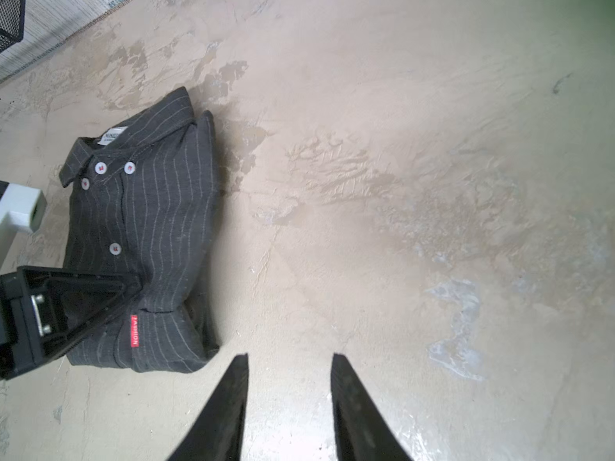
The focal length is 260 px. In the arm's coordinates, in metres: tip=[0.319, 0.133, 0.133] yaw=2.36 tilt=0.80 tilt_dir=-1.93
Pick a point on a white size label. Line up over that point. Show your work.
White size label: pixel (115, 132)
Going straight down, the gripper lands at: (347, 331)
Gap right in the image ≈ -0.216 m
Gap up in the image ≈ 0.181 m
Image right, in the arm's axes = (cos(yaw), sin(yaw)) = (cos(2.36), sin(2.36)) = (-0.710, 0.704)
Image up, in the arm's axes = (-sin(yaw), cos(yaw)) = (-0.704, -0.710)
Move = gap right · image right + gap up · image up = -0.216 · (-0.710, 0.704) + 0.181 · (-0.704, -0.710) = (0.026, -0.281) m
Target = tip + move = (0.319, 0.133) + (0.026, -0.281) = (0.345, -0.148) m
Distance to move = √(0.026² + (-0.281)²) = 0.282 m
Already lined up (within 0.02 m)? 0.282 ≥ 0.02, so no
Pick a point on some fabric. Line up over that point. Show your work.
Fabric: pixel (144, 196)
Going straight down, the gripper lands at: (347, 331)
Gap right in the image ≈ -0.189 m
Gap up in the image ≈ 0.117 m
Image right, in the arm's axes = (cos(yaw), sin(yaw)) = (cos(2.36), sin(2.36)) = (-0.710, 0.704)
Image up, in the arm's axes = (-sin(yaw), cos(yaw)) = (-0.704, -0.710)
Move = gap right · image right + gap up · image up = -0.189 · (-0.710, 0.704) + 0.117 · (-0.704, -0.710) = (0.052, -0.216) m
Target = tip + move = (0.319, 0.133) + (0.052, -0.216) = (0.371, -0.083) m
Distance to move = √(0.052² + (-0.216)²) = 0.222 m
Already lined up (within 0.02 m)? 0.222 ≥ 0.02, so no
